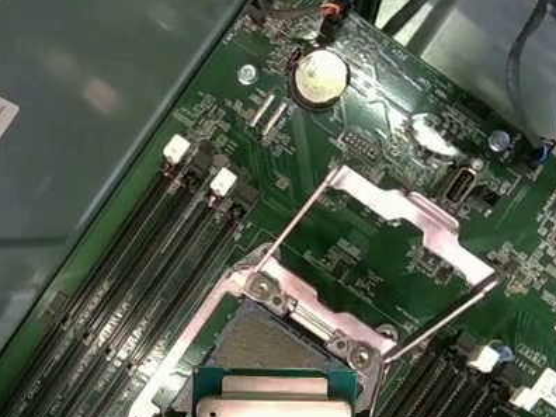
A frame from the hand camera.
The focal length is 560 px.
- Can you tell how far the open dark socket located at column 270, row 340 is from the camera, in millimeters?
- Around 212 millimeters
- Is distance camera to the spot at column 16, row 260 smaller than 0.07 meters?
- No
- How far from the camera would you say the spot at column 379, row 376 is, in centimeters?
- Around 21.0 centimeters
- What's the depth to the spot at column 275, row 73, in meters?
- Around 0.221 meters
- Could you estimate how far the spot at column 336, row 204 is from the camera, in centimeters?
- Around 22.0 centimeters
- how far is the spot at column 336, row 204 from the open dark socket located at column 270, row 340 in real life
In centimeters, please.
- Around 5.9 centimeters
